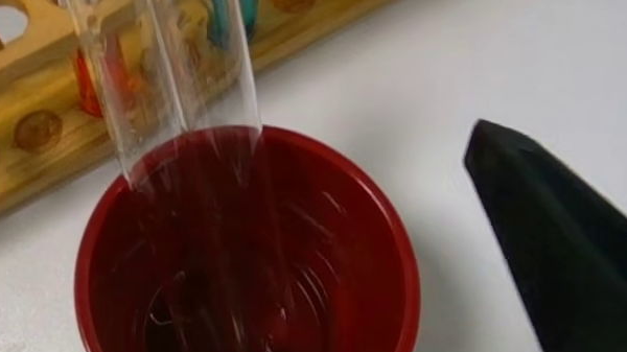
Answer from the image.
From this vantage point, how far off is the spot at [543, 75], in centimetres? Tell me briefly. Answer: From the viewpoint of this photo, the spot at [543, 75] is 30.7 centimetres away.
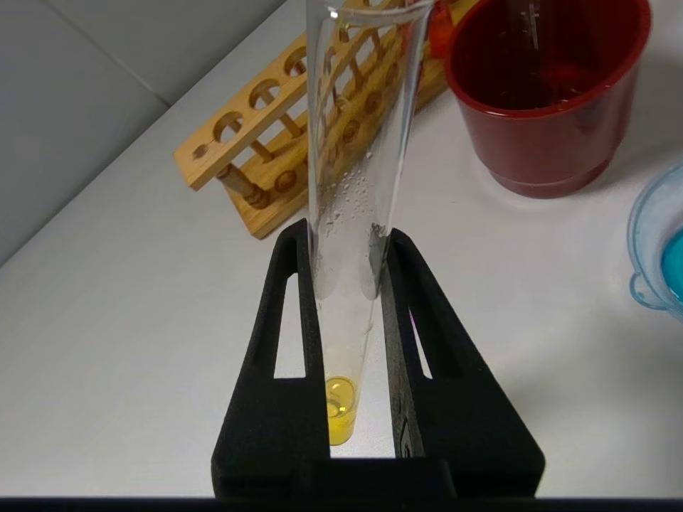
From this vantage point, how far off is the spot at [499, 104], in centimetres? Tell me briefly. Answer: From the viewpoint of this photo, the spot at [499, 104] is 27.3 centimetres away.
